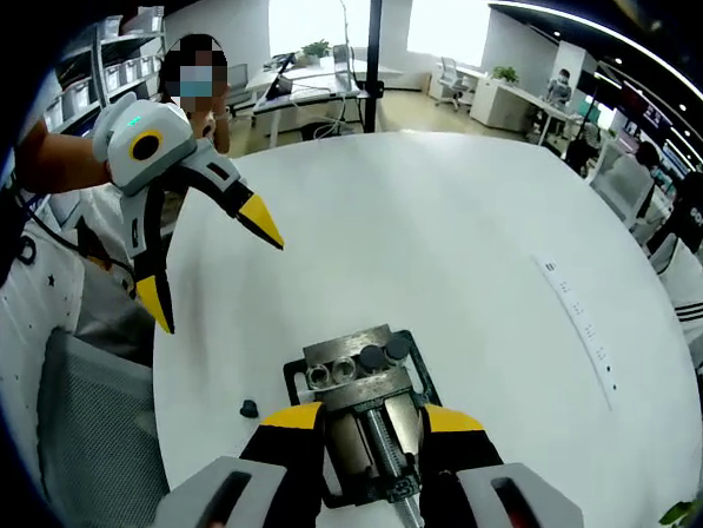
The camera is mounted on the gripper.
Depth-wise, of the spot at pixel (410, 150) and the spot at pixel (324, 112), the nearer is the spot at pixel (410, 150).
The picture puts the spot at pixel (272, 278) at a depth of 12 in.
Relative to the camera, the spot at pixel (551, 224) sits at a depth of 15 in.
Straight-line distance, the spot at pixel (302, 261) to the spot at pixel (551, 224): 19 in.
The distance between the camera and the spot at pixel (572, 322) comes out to 10 in.
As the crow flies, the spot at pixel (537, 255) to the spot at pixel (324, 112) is 103 in.
